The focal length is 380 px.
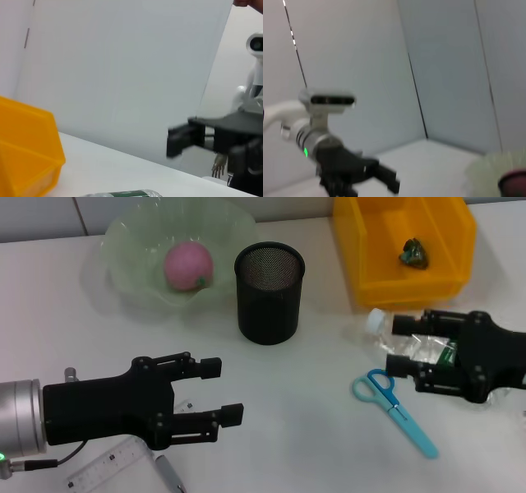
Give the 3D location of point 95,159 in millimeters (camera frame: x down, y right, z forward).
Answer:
(118, -69, 737)

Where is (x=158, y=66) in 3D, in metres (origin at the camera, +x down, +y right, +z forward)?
(-0.068, 0.059, 0.827)

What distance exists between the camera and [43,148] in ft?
1.730

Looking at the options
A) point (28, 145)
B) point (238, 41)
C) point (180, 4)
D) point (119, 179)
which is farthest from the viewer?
point (238, 41)

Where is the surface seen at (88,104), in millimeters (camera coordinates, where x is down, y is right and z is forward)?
(13, -97, 859)

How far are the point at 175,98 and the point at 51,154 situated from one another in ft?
1.237

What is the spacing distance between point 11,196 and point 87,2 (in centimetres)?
52.5

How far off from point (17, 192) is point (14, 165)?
13.4 cm

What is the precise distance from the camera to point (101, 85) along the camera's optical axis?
849 millimetres

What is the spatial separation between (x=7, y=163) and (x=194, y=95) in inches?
20.02

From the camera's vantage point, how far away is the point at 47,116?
52.3 centimetres

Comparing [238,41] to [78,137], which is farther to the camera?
[238,41]

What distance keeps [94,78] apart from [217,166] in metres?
1.780

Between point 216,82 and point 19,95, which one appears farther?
point 216,82

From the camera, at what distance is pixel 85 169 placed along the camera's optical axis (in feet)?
2.221

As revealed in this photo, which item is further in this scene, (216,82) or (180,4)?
(216,82)

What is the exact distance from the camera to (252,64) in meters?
2.422

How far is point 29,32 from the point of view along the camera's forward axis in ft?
2.779

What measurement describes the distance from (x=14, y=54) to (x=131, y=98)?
26.7 centimetres

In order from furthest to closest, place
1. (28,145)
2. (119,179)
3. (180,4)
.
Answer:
(180,4) > (119,179) > (28,145)

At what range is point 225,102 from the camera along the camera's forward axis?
2509 mm

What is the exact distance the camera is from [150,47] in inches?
32.42

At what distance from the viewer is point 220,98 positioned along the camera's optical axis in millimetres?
2527
